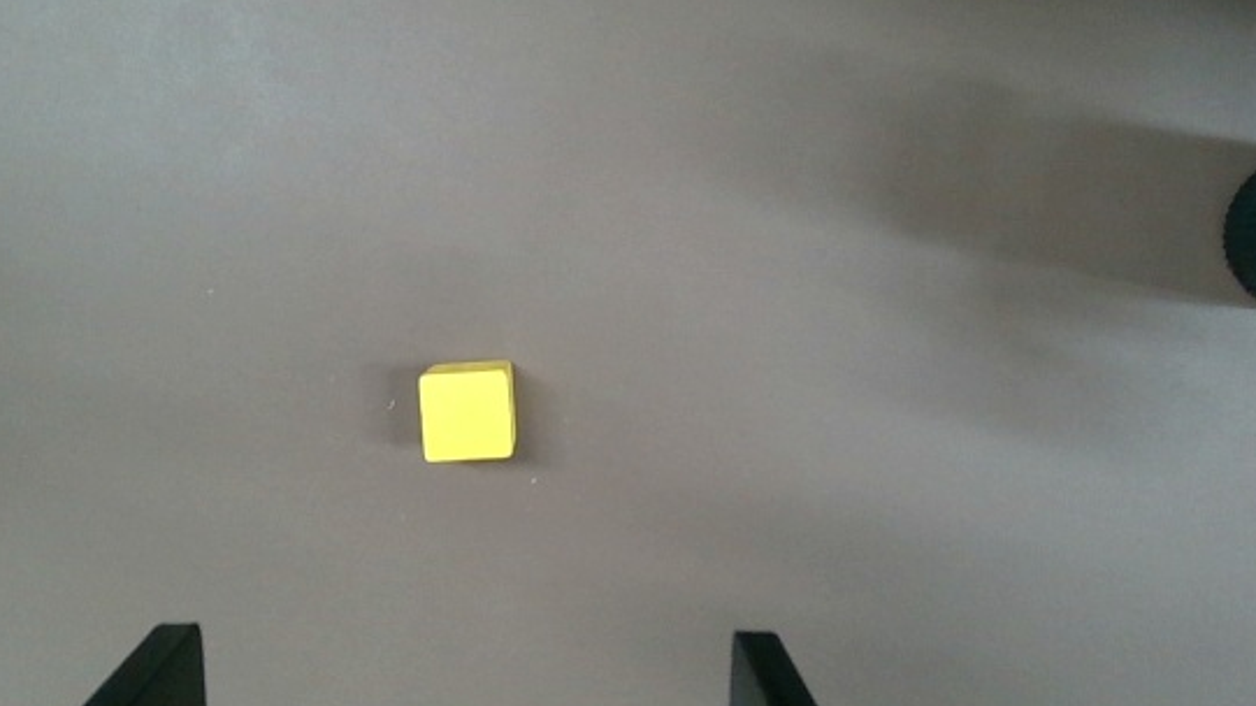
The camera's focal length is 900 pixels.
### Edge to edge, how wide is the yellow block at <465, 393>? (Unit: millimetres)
53

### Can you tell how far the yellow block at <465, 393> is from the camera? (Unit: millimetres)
506

